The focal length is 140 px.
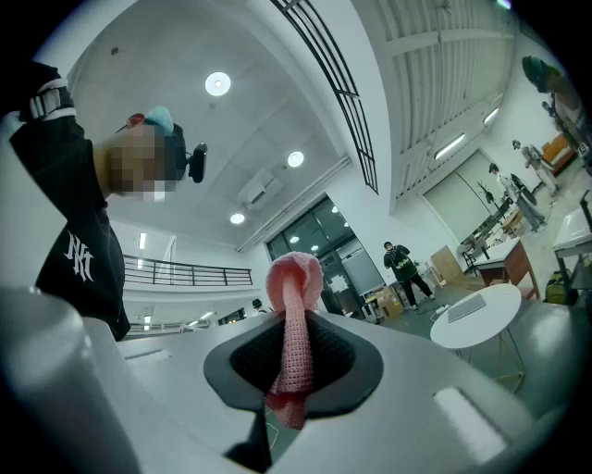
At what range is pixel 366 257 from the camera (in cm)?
429.3

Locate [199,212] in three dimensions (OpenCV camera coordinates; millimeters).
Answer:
(-3945, -1155, 4991)

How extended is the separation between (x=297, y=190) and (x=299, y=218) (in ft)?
4.065

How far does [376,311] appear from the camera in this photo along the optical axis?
3.168m

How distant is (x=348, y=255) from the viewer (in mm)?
4679

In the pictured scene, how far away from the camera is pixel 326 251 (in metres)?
5.036

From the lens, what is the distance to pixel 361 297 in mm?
4095

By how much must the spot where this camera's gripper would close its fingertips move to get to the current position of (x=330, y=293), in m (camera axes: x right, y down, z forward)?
(0.521, 0.727, 1.820)

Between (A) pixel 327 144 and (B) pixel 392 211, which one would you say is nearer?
(B) pixel 392 211

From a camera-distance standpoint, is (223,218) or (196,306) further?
(223,218)

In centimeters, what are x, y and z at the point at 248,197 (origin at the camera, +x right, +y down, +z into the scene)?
(-166.7, -151.8, 466.0)

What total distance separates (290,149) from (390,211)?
155.30 inches

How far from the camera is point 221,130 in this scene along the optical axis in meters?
3.177

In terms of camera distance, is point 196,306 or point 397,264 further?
point 196,306

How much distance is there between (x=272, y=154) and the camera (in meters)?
4.419

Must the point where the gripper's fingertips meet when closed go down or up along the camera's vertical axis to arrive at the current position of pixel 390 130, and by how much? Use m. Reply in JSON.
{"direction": "up", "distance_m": 1.476}

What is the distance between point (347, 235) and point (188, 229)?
6468 millimetres

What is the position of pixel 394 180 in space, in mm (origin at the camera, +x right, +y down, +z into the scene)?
(1990, -1198, 2324)

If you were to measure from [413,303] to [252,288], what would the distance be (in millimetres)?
5512

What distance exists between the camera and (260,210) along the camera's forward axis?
6.215 metres

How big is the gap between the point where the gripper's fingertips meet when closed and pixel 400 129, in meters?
2.391

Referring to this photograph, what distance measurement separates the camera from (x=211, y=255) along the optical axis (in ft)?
17.340

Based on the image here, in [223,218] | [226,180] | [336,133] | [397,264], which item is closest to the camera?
[397,264]

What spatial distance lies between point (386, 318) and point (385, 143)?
12.023ft

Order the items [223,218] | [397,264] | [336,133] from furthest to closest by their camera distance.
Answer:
[223,218] → [336,133] → [397,264]

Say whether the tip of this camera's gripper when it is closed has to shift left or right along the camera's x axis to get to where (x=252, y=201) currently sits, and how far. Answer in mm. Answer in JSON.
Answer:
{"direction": "left", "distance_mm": 1430}

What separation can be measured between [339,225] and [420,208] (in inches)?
109.07
